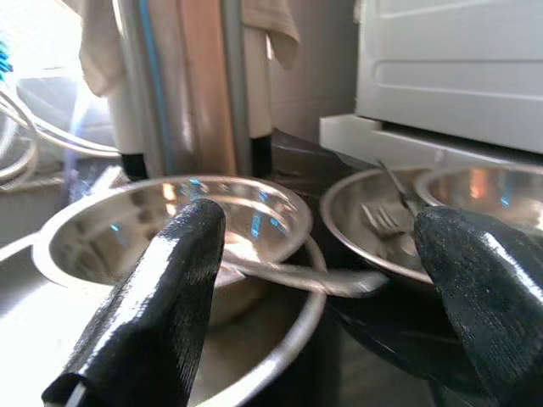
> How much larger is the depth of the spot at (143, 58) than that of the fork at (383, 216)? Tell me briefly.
The gap is 4.1cm.
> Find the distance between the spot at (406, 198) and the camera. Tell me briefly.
Approximately 23.0cm.
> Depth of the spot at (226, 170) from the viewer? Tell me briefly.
Estimated at 35.2cm.
